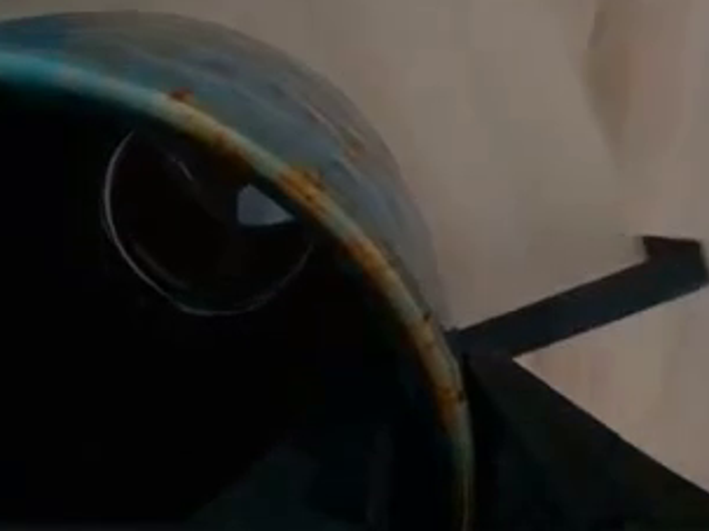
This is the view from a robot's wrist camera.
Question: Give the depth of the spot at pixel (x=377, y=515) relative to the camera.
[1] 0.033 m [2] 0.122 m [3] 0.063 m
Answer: 3

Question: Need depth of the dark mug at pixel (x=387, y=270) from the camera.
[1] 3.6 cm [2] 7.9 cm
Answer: 2

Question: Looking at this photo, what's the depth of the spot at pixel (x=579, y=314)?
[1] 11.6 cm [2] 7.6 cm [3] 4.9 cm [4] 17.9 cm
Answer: 4

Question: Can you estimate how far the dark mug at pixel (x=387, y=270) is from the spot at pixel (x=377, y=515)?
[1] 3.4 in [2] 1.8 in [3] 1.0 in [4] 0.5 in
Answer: 3

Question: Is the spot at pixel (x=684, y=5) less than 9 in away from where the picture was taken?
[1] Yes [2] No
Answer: 2

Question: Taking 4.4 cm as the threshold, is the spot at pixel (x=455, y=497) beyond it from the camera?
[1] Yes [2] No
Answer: 1

